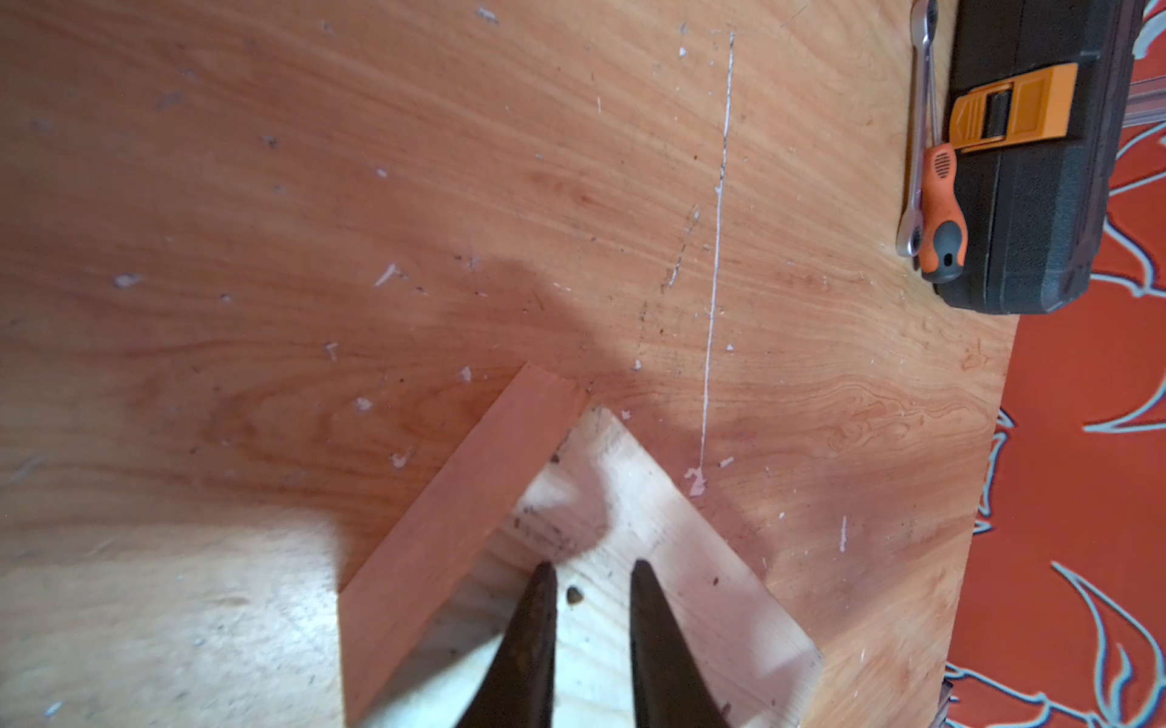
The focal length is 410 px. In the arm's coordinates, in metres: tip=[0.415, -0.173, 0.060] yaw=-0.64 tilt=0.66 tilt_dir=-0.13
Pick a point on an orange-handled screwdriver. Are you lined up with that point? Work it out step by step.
Orange-handled screwdriver: at (940, 208)
Spot straight below the gripper: (578, 570)
Gap right in the image ≈ 0.297 m
Gap up in the image ≈ 0.107 m
Image right, in the arm's axes = (cos(yaw), sin(yaw)) = (cos(-0.64), sin(-0.64)) = (0.802, -0.597)
Image up, in the arm's axes = (-sin(yaw), cos(yaw)) = (0.597, 0.802)
Move = gap right * image right + gap up * image up = 0.297 * (0.802, -0.597) + 0.107 * (0.597, 0.802) = (0.302, -0.091) m
Goal = tip + move = (0.415, -0.173) + (0.302, -0.091) = (0.717, -0.264) m
Length of the move = sqrt(0.302^2 + (-0.091)^2) = 0.315 m
Lined up (within 0.02 m)? 0.315 >= 0.02, so no
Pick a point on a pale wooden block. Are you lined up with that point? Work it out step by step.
Pale wooden block: at (663, 497)
Spot straight below the gripper: (578, 570)
Gap right in the image ≈ 0.027 m
Gap up in the image ≈ 0.010 m
Image right, in the arm's axes = (cos(yaw), sin(yaw)) = (cos(-0.64), sin(-0.64)) = (0.802, -0.597)
Image up, in the arm's axes = (-sin(yaw), cos(yaw)) = (0.597, 0.802)
Move = gap right * image right + gap up * image up = 0.027 * (0.802, -0.597) + 0.010 * (0.597, 0.802) = (0.028, -0.008) m
Goal = tip + move = (0.415, -0.173) + (0.028, -0.008) = (0.443, -0.181) m
Length of the move = sqrt(0.028^2 + (-0.008)^2) = 0.029 m
Lined up (within 0.02 m)? 0.029 >= 0.02, so no
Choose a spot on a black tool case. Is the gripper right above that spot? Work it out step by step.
Black tool case: at (1022, 189)
Spot straight below the gripper: (578, 570)
Gap right in the image ≈ 0.338 m
Gap up in the image ≈ 0.118 m
Image right, in the arm's axes = (cos(yaw), sin(yaw)) = (cos(-0.64), sin(-0.64)) = (0.802, -0.597)
Image up, in the arm's axes = (-sin(yaw), cos(yaw)) = (0.597, 0.802)
Move = gap right * image right + gap up * image up = 0.338 * (0.802, -0.597) + 0.118 * (0.597, 0.802) = (0.342, -0.107) m
Goal = tip + move = (0.415, -0.173) + (0.342, -0.107) = (0.757, -0.280) m
Length of the move = sqrt(0.342^2 + (-0.107)^2) = 0.358 m
Lined up (within 0.02 m)? 0.358 >= 0.02, so no
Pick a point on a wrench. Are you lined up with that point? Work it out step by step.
Wrench: at (919, 127)
Spot straight below the gripper: (578, 570)
Gap right in the image ≈ 0.278 m
Gap up in the image ≈ 0.154 m
Image right, in the arm's axes = (cos(yaw), sin(yaw)) = (cos(-0.64), sin(-0.64)) = (0.802, -0.597)
Image up, in the arm's axes = (-sin(yaw), cos(yaw)) = (0.597, 0.802)
Move = gap right * image right + gap up * image up = 0.278 * (0.802, -0.597) + 0.154 * (0.597, 0.802) = (0.315, -0.042) m
Goal = tip + move = (0.415, -0.173) + (0.315, -0.042) = (0.730, -0.215) m
Length of the move = sqrt(0.315^2 + (-0.042)^2) = 0.318 m
Lined up (within 0.02 m)? 0.318 >= 0.02, so no
